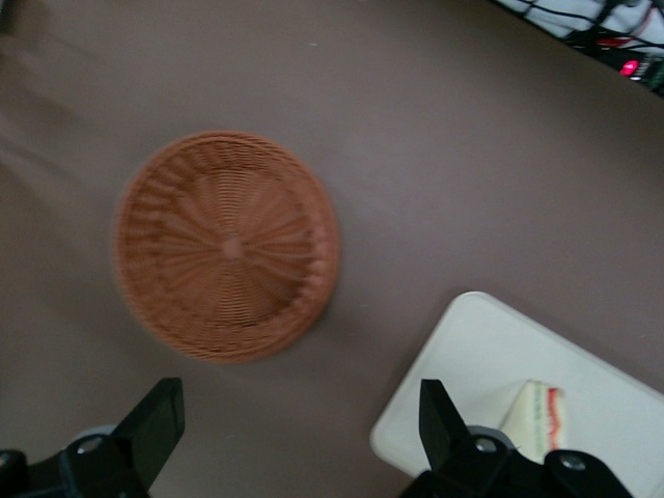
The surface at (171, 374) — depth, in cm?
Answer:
Estimated at 57.9 cm.
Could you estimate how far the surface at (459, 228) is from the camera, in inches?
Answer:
Around 21.0 in.
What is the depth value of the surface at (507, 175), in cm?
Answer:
I'd say 52.5 cm.
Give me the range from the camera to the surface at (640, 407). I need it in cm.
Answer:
About 52.3 cm from the camera.
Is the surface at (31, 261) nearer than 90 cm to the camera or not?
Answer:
Yes
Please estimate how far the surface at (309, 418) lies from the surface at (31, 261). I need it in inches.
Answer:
They're about 18.4 in apart.
